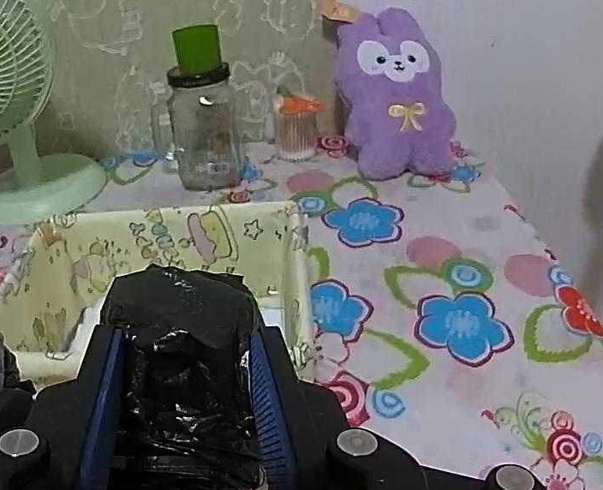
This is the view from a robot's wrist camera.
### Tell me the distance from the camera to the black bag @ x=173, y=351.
I'd say 10.9 centimeters.

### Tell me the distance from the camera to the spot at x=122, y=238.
I'd say 37.8 centimeters.

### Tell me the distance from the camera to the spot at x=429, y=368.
I'd say 36.8 centimeters.

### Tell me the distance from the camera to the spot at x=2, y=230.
I'd say 55.1 centimeters.

